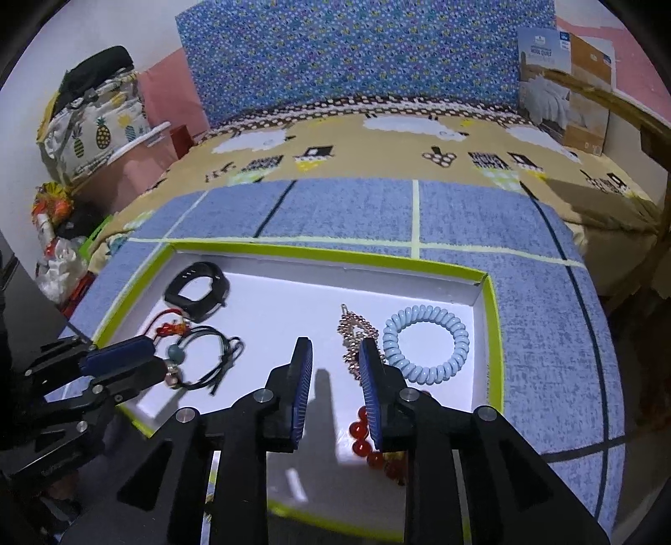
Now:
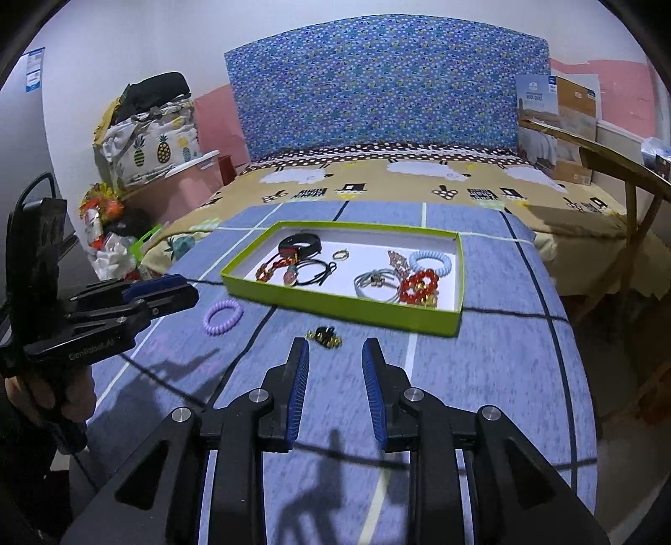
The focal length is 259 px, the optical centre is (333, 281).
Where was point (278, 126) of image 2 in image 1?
[237, 86]
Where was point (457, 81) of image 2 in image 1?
[448, 28]
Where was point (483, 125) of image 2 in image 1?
[478, 78]
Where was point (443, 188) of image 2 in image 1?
[436, 150]
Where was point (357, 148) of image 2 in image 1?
[329, 103]
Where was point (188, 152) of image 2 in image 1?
[132, 131]
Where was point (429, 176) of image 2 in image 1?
[417, 134]
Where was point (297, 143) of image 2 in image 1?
[260, 102]
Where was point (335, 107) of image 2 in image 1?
[301, 59]
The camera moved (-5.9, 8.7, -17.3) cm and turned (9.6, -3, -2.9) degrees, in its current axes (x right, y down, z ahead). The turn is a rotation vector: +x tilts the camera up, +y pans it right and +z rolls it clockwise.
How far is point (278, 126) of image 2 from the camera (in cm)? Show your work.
Same point in image 1: (237, 86)
Lens distortion: too large to triangulate
Depth ≈ 135.0 cm
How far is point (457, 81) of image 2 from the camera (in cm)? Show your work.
Same point in image 1: (448, 28)
Lens distortion: too large to triangulate
Depth ≈ 95.8 cm
